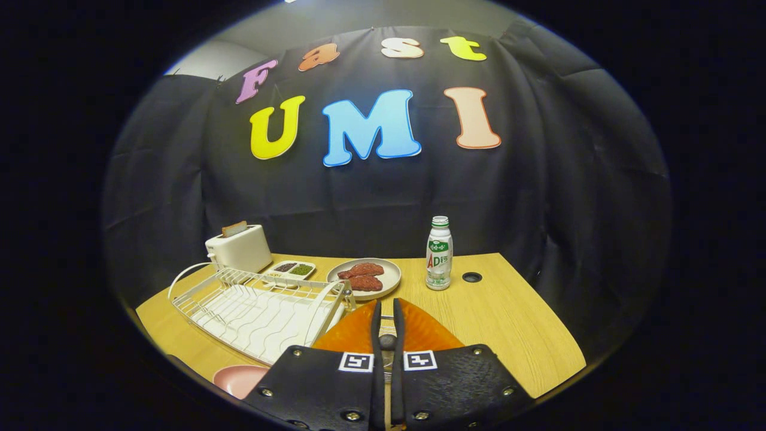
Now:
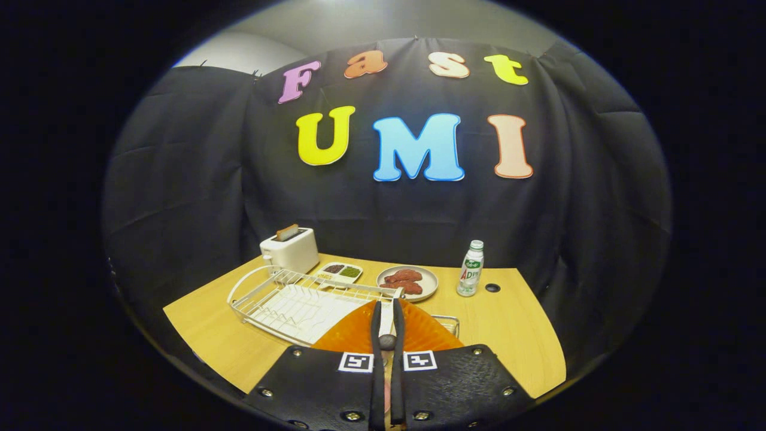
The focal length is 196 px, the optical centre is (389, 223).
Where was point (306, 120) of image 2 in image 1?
[258, 115]
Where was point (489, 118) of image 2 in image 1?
[446, 91]
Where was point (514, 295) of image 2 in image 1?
[500, 284]
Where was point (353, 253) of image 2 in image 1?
[309, 250]
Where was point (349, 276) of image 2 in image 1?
[300, 274]
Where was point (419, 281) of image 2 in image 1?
[379, 275]
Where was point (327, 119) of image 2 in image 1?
[278, 111]
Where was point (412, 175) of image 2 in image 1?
[363, 155]
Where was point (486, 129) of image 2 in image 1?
[444, 102]
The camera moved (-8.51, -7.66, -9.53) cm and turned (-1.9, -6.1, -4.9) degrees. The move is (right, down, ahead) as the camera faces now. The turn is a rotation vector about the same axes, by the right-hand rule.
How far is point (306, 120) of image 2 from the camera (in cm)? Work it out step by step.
Match in image 1: (258, 115)
Lens distortion: too large to triangulate
Depth by eye ~ 74.6 cm
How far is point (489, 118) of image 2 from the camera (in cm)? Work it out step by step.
Match in image 1: (446, 91)
Lens distortion: too large to triangulate
Depth by eye ~ 58.5 cm
